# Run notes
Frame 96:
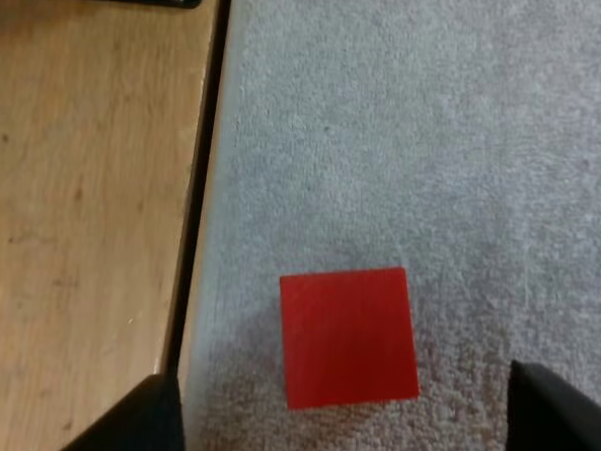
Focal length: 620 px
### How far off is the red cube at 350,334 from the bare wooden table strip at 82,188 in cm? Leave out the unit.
12.0

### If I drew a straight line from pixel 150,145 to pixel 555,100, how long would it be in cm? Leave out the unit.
16.1

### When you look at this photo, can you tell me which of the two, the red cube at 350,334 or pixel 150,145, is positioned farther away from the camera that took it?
pixel 150,145

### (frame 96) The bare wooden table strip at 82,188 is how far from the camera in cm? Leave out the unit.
23.7

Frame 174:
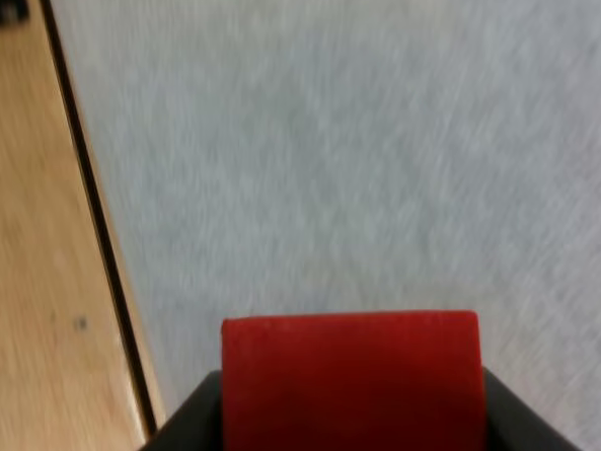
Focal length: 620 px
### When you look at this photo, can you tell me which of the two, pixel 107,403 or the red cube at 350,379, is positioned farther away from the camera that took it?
pixel 107,403

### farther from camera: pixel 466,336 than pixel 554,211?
No

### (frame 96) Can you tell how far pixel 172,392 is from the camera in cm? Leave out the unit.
10.8

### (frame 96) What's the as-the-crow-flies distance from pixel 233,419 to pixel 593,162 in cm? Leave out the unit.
16.8

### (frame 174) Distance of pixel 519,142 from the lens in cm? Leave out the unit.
34.5

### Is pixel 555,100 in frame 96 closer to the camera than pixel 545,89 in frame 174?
Yes

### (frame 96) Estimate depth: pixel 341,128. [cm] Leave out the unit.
24.4

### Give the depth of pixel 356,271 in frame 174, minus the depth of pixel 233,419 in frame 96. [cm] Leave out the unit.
10.3

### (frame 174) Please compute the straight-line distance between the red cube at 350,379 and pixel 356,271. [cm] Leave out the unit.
23.0

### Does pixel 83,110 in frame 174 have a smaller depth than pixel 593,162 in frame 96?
No

